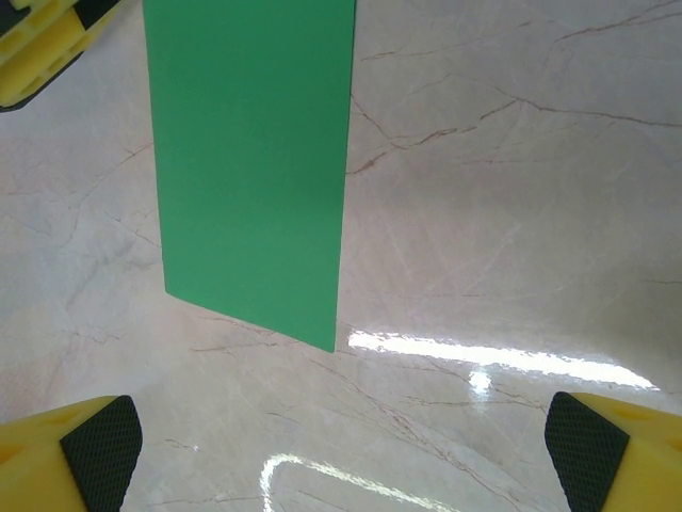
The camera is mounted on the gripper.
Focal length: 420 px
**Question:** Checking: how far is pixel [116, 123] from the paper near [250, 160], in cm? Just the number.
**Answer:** 8.7

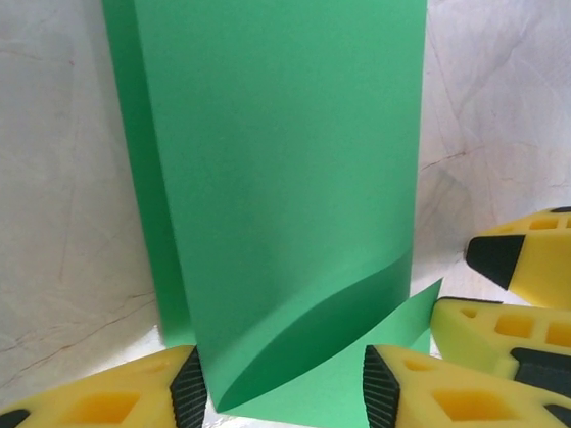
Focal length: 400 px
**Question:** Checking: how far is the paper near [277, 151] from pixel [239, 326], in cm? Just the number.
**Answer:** 4.9

